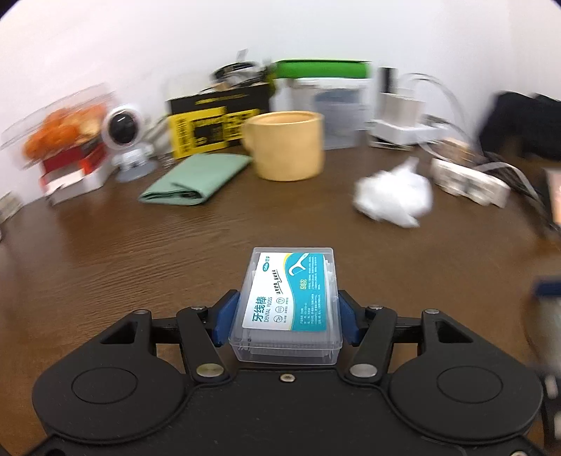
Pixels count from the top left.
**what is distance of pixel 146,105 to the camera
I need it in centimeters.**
It's about 43.9 centimeters away.

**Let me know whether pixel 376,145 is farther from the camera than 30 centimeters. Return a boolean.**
True

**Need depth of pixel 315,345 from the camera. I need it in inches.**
Approximately 4.2 inches.

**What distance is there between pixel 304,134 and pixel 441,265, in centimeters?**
22.0 centimeters or so.

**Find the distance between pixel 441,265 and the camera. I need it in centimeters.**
I'd estimate 18.9 centimeters.

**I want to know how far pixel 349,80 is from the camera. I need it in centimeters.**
Depth: 37.2 centimeters.

